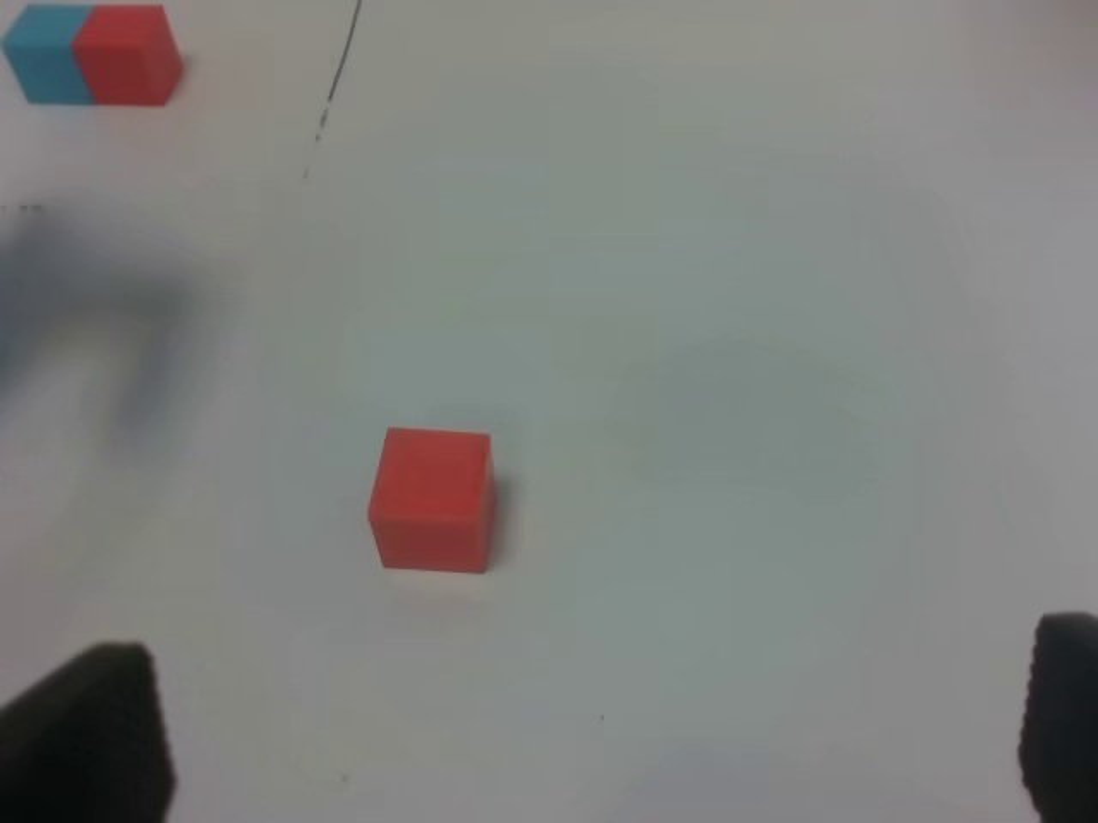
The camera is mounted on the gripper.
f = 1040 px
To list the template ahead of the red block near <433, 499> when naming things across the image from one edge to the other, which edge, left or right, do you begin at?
Left.

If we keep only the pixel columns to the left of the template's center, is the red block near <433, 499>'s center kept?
No.

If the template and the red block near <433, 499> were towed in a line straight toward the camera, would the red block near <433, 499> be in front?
Yes.

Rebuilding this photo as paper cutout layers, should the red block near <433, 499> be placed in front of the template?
Yes.

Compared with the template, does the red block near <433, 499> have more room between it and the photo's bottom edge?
No.

